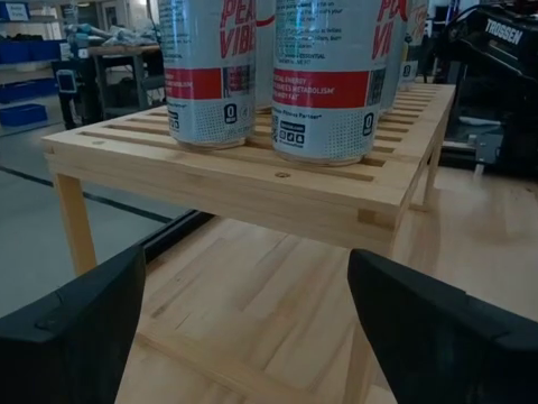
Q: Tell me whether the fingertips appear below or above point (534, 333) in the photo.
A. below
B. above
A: B
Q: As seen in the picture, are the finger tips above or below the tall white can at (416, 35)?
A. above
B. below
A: B
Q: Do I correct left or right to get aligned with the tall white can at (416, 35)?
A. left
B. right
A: B
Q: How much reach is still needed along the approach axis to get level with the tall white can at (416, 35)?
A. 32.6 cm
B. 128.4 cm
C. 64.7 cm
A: A
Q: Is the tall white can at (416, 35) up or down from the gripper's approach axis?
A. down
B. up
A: B
